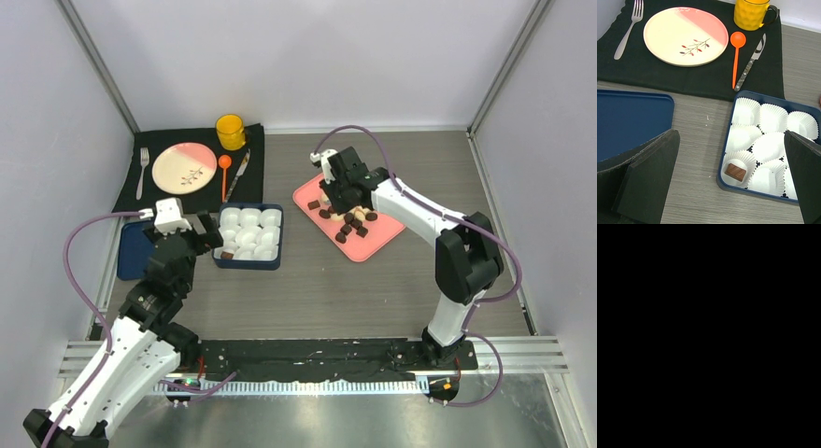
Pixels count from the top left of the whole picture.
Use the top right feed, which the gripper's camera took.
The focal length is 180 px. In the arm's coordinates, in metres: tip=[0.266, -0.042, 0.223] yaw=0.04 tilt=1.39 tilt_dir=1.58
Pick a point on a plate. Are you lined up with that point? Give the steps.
Plate: at (684, 35)
Going straight down, the gripper lands at: (716, 173)
Gap right in the picture ≈ -0.094 m
Gap up in the picture ≈ 0.343 m
Picture right, in the arm's axes = (cos(yaw), sin(yaw)) = (cos(0.04), sin(0.04)) = (0.999, 0.040)
Picture up, in the arm's axes = (-sin(yaw), cos(yaw)) = (-0.040, 0.999)
Move = gap right · picture right + gap up · picture up = -0.094 · (0.999, 0.040) + 0.343 · (-0.040, 0.999) = (-0.108, 0.339) m
New position = tip + move = (0.266, -0.042) + (-0.108, 0.339) = (0.158, 0.297) m
Length of the move = √((-0.108)² + 0.339²) = 0.356 m
Lined up (within 0.02 m)? 0.356 ≥ 0.02, so no
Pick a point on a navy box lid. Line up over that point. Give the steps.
Navy box lid: at (623, 121)
Going straight down, the gripper lands at: (716, 173)
Gap right in the picture ≈ -0.180 m
Gap up in the picture ≈ 0.101 m
Picture right, in the arm's axes = (cos(yaw), sin(yaw)) = (cos(0.04), sin(0.04)) = (0.999, 0.040)
Picture up, in the arm's axes = (-sin(yaw), cos(yaw)) = (-0.040, 0.999)
Move = gap right · picture right + gap up · picture up = -0.180 · (0.999, 0.040) + 0.101 · (-0.040, 0.999) = (-0.184, 0.094) m
New position = tip + move = (0.266, -0.042) + (-0.184, 0.094) = (0.082, 0.052) m
Length of the move = √((-0.184)² + 0.094²) = 0.207 m
Lined up before moving (within 0.02 m)? 0.207 ≥ 0.02, so no
